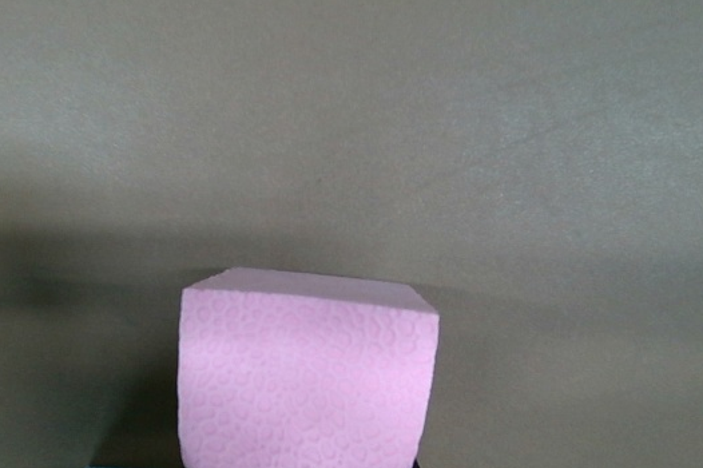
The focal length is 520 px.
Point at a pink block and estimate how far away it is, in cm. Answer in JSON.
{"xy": [305, 369], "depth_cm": 11.6}
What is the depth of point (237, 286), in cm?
12.5
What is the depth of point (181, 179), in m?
0.20
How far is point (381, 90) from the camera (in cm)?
19.2
